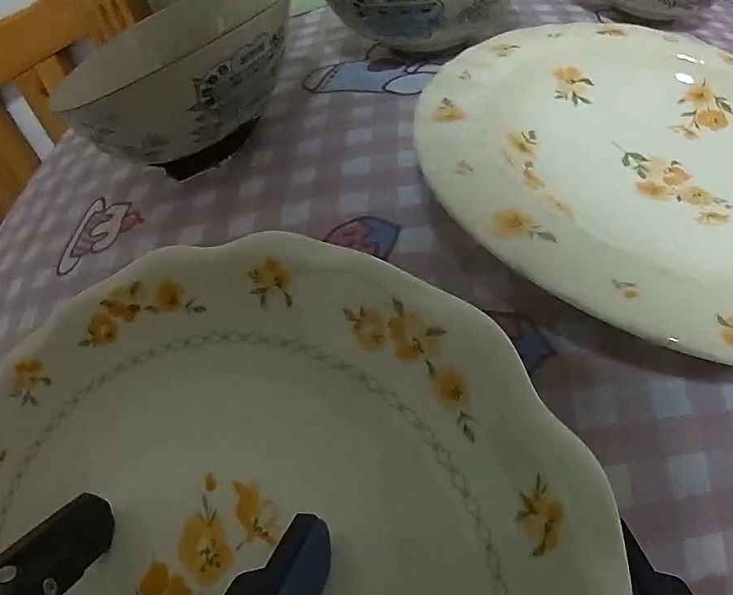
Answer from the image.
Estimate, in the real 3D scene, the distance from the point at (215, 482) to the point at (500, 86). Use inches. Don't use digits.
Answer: seven inches
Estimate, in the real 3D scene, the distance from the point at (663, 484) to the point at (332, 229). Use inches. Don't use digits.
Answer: six inches
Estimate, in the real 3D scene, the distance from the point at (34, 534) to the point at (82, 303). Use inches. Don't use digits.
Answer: three inches
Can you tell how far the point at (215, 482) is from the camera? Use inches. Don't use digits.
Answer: five inches
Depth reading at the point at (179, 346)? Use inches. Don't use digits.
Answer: six inches
